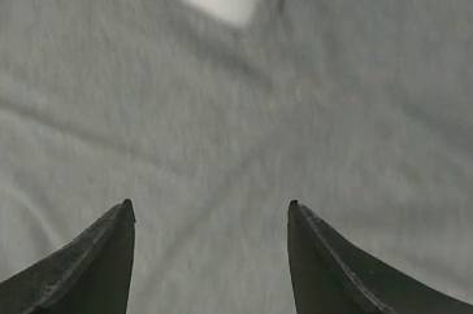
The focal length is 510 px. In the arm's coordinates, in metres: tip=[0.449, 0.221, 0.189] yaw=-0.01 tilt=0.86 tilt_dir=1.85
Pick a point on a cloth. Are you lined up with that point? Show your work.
Cloth: at (0, 90)
Spot straight below the gripper: (301, 166)
Offset right in the image: about -0.224 m
Offset up in the image: about 0.054 m
Image right, in the arm's axes = (cos(yaw), sin(yaw)) = (cos(-0.01), sin(-0.01)) = (1.000, -0.010)
Image up, in the arm's axes = (-sin(yaw), cos(yaw)) = (0.010, 1.000)
Move = offset right * image right + offset up * image up = -0.224 * (1.000, -0.010) + 0.054 * (0.010, 1.000) = (-0.223, 0.056) m
New position = tip + move = (0.449, 0.221) + (-0.223, 0.056) = (0.226, 0.277) m
Distance to move = sqrt((-0.223)^2 + 0.056^2) = 0.230 m
Lined up (within 0.02 m)? 0.230 >= 0.02, so no
